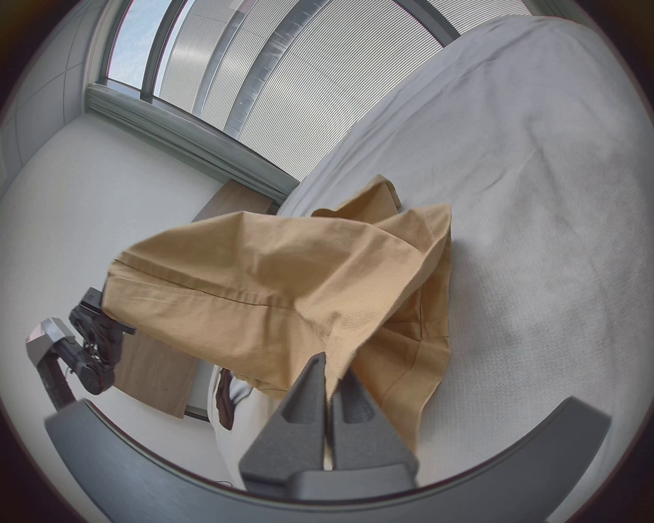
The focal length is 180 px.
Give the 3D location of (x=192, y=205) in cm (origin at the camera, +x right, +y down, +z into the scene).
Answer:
(-93.1, -39.1, 101.5)

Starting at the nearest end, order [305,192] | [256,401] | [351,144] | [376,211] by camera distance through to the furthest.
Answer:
[376,211], [256,401], [351,144], [305,192]

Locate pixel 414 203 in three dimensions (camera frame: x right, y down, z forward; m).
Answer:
(0.104, -0.069, 0.190)

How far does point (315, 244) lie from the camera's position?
0.501 ft

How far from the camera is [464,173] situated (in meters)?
0.14

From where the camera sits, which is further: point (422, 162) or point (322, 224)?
point (422, 162)

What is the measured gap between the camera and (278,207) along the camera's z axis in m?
1.39

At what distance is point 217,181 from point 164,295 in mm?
1459

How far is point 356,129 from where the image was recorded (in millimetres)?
684

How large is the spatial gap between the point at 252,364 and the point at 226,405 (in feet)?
1.20

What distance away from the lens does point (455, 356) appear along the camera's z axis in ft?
0.31

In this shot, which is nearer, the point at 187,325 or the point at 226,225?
the point at 187,325

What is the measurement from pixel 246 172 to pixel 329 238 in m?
1.33

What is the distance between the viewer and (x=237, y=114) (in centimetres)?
93.5

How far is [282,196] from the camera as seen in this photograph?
131.2 centimetres

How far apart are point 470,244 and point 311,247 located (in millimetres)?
134

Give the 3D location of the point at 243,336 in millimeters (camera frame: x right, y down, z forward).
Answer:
(-82, 74, 158)

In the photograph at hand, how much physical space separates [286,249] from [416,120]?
360 millimetres

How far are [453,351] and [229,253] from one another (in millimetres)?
241

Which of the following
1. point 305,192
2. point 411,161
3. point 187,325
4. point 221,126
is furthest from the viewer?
point 221,126

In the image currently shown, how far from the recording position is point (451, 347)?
0.10 m

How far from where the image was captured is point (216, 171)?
1152mm

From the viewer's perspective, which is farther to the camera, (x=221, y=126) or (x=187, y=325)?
(x=221, y=126)
